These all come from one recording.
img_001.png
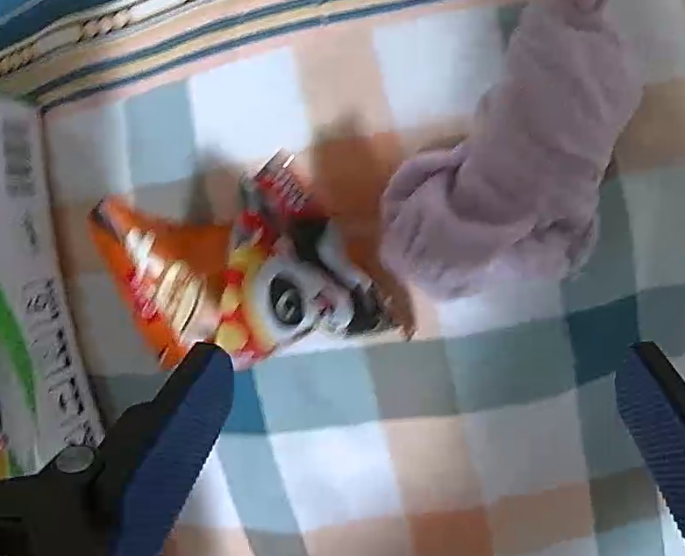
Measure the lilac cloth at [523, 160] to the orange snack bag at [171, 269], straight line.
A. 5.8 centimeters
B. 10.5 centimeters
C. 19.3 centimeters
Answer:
B.
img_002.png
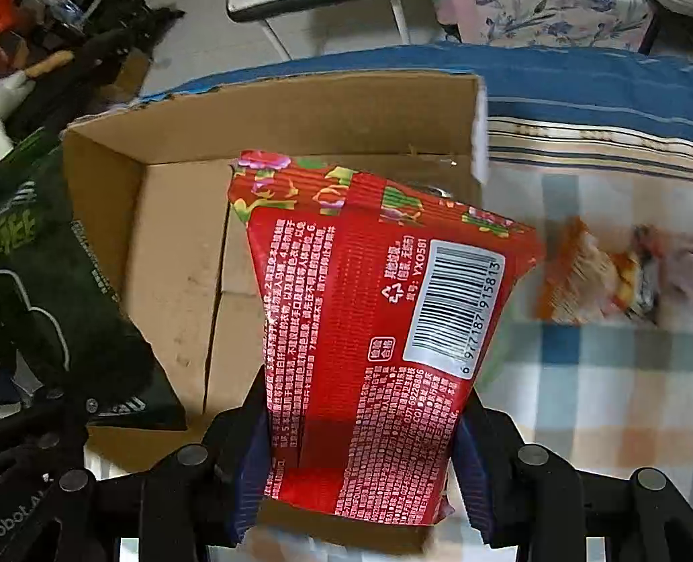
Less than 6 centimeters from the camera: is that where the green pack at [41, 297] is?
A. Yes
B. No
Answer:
B.
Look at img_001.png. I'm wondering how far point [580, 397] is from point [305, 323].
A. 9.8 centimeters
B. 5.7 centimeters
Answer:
A.
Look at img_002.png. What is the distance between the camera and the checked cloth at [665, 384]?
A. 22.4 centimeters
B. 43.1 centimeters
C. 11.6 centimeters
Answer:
A.
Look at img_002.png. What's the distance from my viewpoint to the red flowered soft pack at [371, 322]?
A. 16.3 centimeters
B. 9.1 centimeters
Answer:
B.
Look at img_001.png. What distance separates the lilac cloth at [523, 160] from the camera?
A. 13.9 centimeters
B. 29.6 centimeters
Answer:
A.
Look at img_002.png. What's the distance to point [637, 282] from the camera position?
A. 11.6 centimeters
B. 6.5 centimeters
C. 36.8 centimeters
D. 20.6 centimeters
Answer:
D.
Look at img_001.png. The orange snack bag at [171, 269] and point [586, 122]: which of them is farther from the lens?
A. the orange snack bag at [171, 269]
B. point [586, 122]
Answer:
A.
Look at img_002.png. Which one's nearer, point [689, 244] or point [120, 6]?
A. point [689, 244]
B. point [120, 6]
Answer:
A.
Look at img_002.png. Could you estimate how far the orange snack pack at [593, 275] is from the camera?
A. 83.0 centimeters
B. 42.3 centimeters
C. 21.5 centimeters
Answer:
C.
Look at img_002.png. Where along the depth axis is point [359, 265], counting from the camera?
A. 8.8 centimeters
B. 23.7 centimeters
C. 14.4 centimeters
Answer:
A.
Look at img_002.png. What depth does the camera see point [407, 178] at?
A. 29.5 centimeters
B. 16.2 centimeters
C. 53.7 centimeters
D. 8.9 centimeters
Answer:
A.
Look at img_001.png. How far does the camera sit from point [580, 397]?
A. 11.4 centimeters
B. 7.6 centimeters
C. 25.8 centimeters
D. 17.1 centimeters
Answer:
D.
